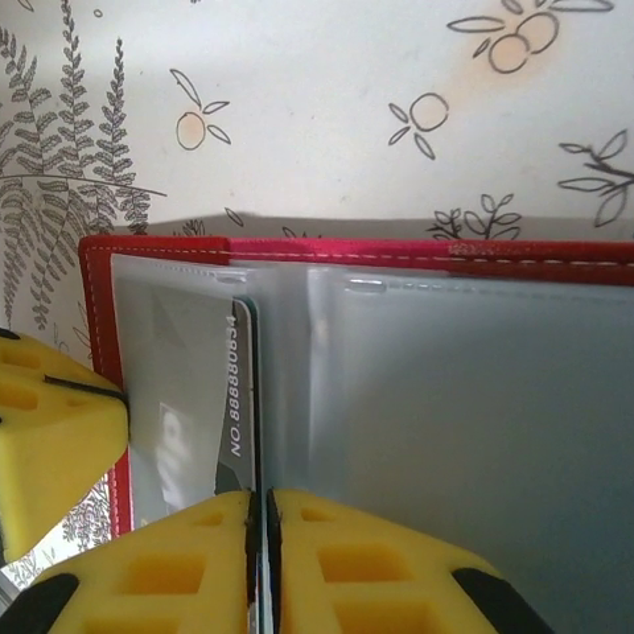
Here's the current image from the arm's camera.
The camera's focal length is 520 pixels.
How far is the card holder at <99, 304> from where the fingertips are? No need to be exact.

Distance from the fingertips to the card holder at <99, 304>: 0.07 metres.

Is the gap between the fingertips and the grey credit card at <233, 396> smaller than 0.049 metres? Return a boolean.

true

